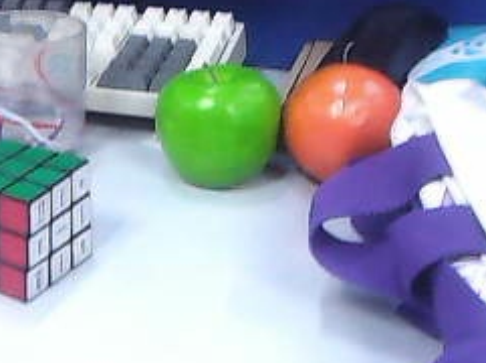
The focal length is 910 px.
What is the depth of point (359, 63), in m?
0.604
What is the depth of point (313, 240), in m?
0.438
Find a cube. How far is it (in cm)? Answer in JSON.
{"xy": [15, 204], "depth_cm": 43.7}
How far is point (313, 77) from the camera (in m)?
0.566
